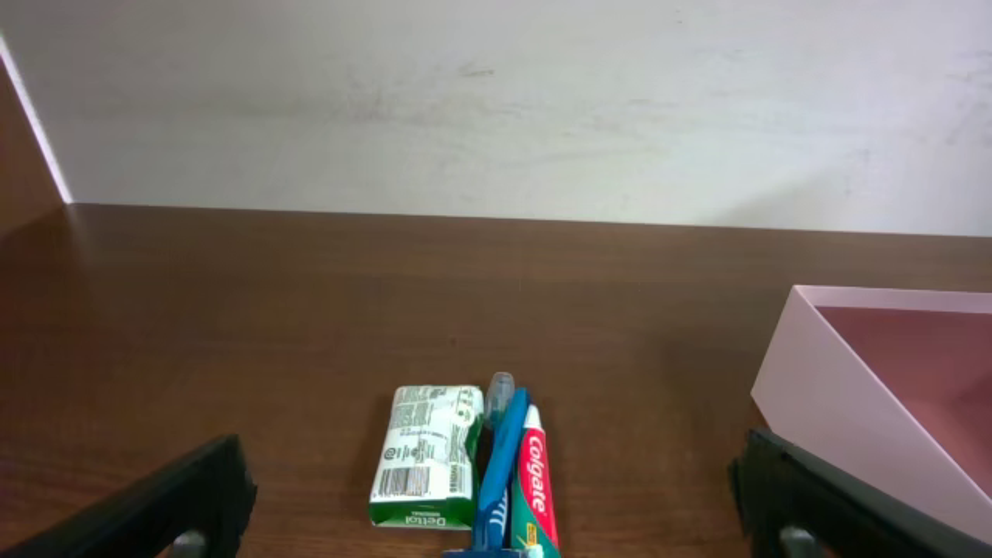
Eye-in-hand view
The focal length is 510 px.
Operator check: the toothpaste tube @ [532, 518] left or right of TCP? Pretty sure it's right.
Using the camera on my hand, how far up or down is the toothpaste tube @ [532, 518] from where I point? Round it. Offset is 14 centimetres down.
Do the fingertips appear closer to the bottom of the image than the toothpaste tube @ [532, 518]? No.
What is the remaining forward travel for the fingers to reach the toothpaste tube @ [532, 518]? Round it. I'd say 10 centimetres.
